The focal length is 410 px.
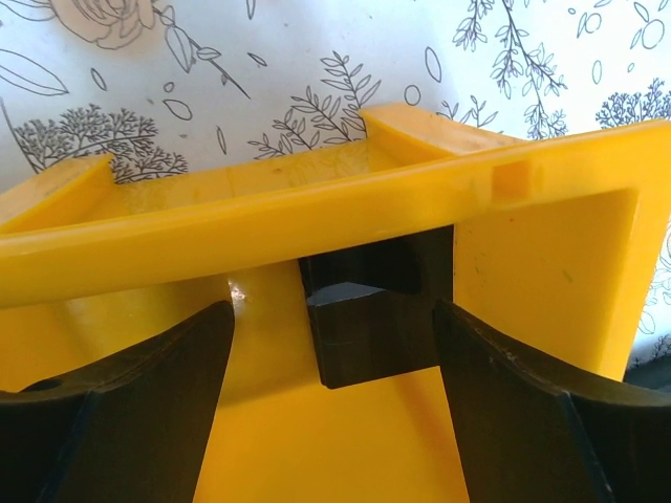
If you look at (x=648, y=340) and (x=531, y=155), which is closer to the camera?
(x=531, y=155)

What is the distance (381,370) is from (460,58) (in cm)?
12.4

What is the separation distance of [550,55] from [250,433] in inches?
7.03

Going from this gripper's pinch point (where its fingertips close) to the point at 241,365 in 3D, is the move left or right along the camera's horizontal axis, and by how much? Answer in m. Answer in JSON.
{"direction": "left", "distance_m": 0.036}

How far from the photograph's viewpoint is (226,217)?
2.39 inches

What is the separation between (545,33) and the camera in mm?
136

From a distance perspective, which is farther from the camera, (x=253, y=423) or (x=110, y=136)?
(x=253, y=423)

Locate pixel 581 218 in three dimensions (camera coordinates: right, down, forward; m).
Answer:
(0.054, -0.008, 0.090)

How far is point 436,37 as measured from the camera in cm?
13.0

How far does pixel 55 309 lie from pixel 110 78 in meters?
0.076

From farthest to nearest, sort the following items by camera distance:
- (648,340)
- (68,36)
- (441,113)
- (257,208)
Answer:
1. (648,340)
2. (441,113)
3. (68,36)
4. (257,208)

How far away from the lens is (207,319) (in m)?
0.121

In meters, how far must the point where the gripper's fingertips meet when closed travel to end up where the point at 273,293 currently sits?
0.023

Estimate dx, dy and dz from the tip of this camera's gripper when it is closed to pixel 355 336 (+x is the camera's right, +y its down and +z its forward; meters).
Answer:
(0.009, 0.013, 0.016)

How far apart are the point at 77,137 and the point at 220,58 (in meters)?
0.049

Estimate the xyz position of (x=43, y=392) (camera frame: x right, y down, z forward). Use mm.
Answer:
(-46, 21, 64)

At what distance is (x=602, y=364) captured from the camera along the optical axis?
0.330 feet

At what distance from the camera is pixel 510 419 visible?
0.085m

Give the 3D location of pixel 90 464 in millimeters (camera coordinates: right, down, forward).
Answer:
(-39, 34, 65)

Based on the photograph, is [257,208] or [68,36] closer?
[257,208]

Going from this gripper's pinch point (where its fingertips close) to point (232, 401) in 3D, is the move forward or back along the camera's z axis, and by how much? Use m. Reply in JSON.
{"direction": "forward", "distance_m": 0.023}

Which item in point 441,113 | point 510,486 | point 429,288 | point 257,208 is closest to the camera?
point 257,208

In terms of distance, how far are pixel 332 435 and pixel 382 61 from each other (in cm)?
13.7

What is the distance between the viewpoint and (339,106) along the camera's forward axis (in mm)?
132

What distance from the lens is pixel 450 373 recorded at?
130mm

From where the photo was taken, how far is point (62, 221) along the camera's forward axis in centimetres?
8.7

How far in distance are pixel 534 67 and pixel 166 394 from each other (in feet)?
0.497
